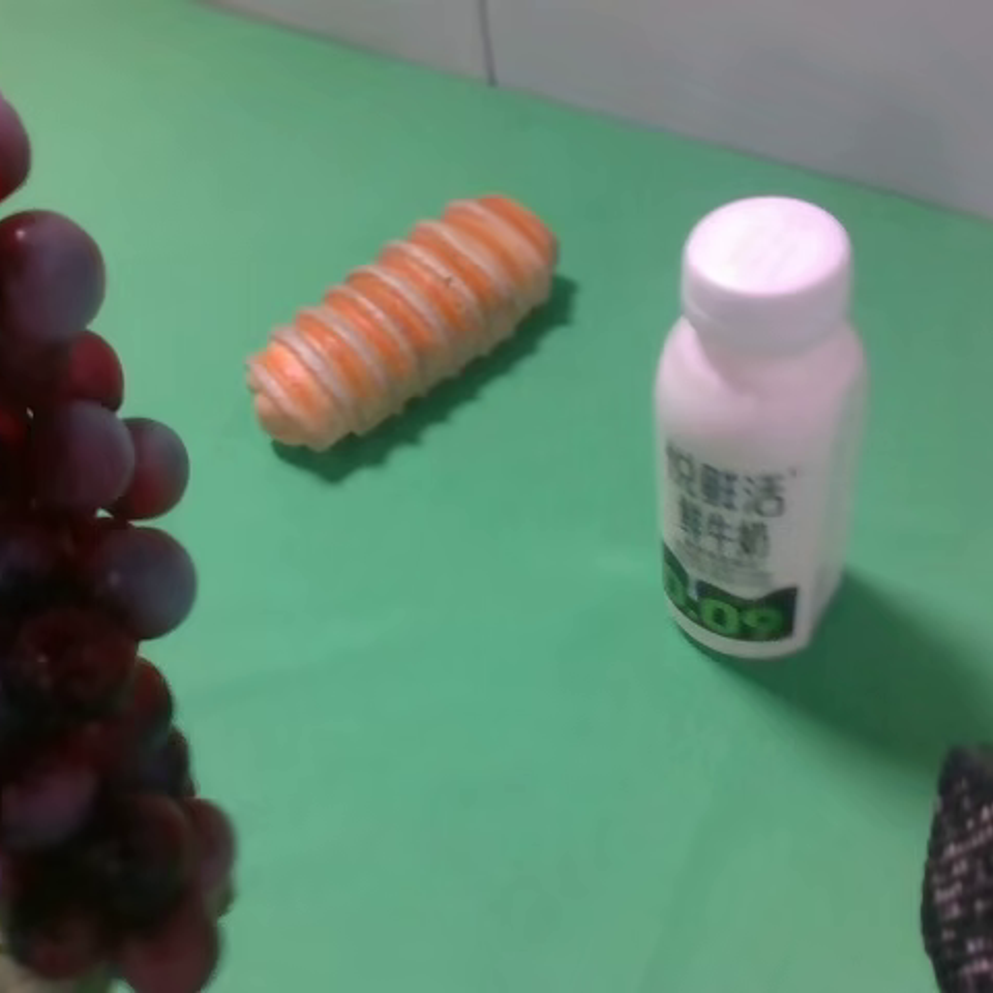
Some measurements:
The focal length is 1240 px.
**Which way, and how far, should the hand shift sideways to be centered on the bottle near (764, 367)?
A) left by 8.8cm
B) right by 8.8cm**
B)

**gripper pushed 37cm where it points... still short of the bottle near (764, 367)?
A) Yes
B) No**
B)

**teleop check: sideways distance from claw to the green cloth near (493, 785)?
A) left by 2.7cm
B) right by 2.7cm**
B)

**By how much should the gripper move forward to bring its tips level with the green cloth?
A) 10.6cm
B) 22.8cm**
B)

